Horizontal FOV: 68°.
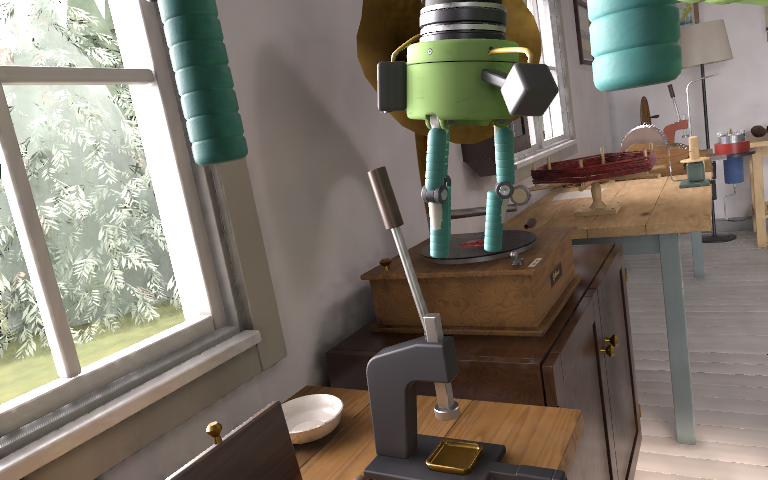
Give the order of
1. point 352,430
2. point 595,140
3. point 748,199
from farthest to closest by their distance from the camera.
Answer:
point 748,199, point 595,140, point 352,430

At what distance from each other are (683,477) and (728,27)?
12.039 ft

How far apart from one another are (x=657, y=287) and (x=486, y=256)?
8.966 feet

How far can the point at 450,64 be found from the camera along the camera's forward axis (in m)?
0.391

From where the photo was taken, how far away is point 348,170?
1340 millimetres

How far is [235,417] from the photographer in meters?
0.992

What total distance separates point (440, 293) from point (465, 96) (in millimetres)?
777

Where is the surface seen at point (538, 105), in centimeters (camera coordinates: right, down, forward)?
(9.3, -8.1, 34.5)

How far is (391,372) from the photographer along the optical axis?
28.23 inches

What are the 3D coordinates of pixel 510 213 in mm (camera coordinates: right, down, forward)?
(518, -109, 2338)

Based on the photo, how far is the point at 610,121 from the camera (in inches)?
183.71

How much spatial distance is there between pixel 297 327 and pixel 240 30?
580mm

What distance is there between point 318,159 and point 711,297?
2741 millimetres

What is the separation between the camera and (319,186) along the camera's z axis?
4.067 ft

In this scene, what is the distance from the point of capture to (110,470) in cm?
79.0

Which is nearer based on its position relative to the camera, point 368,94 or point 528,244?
point 528,244

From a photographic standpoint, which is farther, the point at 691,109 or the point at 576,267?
the point at 691,109

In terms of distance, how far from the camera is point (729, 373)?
228.1 cm

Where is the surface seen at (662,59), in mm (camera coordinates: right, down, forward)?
(44, -29, 91)

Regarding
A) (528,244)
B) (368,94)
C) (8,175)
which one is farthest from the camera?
(368,94)

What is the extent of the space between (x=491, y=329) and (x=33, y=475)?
0.757 meters

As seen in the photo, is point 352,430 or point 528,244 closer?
point 352,430

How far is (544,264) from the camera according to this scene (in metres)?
1.081
